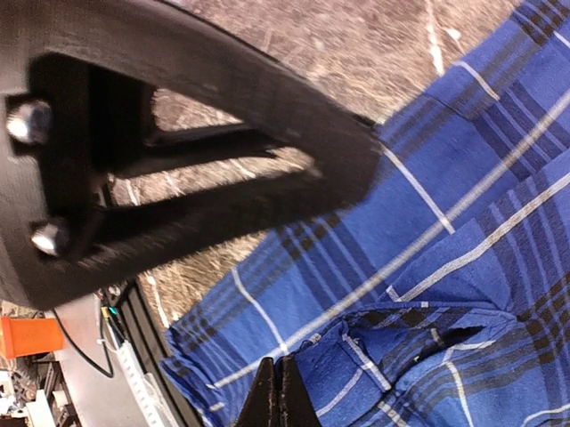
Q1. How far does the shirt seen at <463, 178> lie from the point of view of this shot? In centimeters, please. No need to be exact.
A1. 13 cm

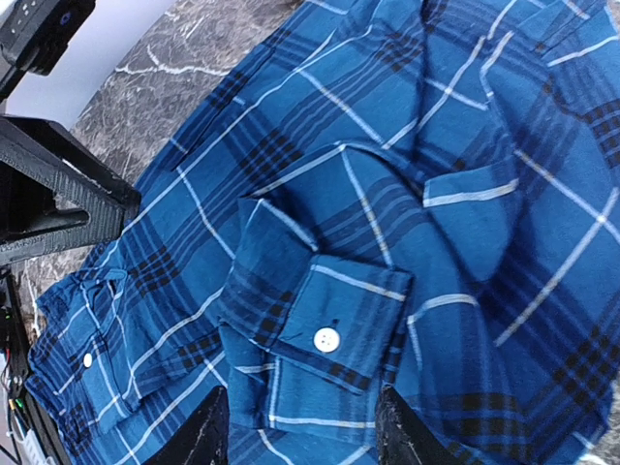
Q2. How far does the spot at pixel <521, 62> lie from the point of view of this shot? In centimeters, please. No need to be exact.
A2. 16 cm

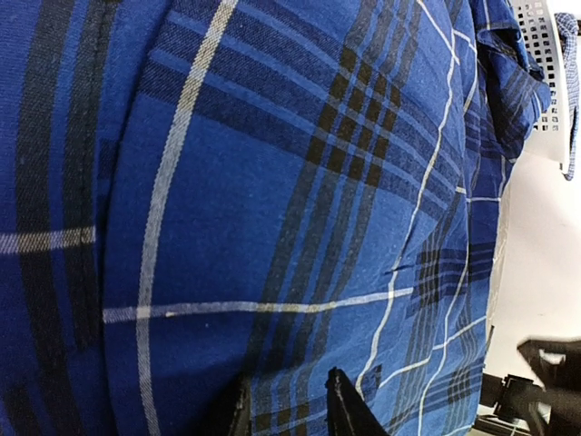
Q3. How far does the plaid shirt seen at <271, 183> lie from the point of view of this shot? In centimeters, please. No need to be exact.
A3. 8 cm

